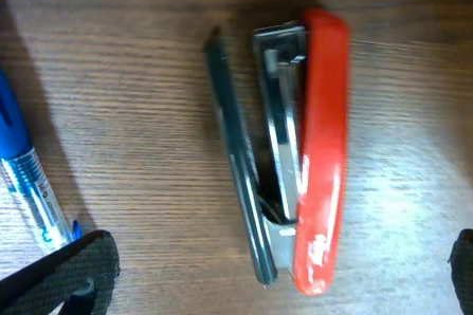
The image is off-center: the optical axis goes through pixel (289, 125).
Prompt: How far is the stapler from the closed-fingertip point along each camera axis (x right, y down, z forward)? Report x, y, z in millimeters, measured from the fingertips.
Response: (2, -5, 23)

